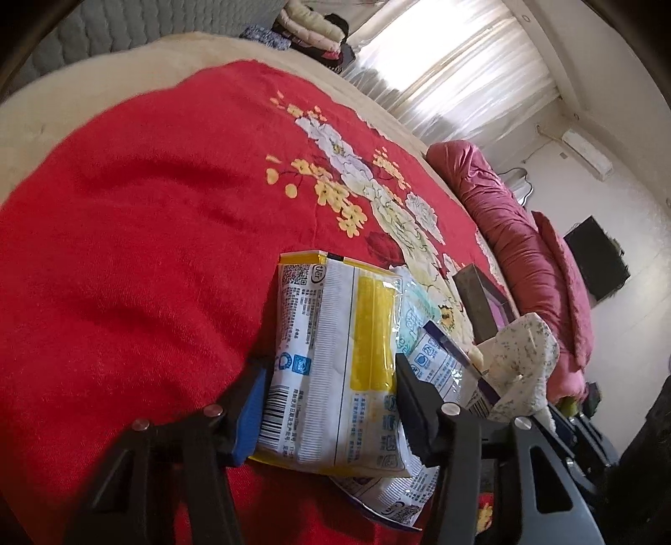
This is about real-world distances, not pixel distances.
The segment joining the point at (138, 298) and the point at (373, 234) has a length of 212 mm.
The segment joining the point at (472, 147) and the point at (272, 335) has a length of 1316 mm.
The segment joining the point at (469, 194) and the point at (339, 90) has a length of 721 mm.
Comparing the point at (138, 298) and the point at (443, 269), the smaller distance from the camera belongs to the point at (138, 298).
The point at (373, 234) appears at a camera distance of 247 mm.
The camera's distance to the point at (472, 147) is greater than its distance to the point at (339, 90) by 216 mm.
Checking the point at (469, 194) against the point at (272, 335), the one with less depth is the point at (272, 335).
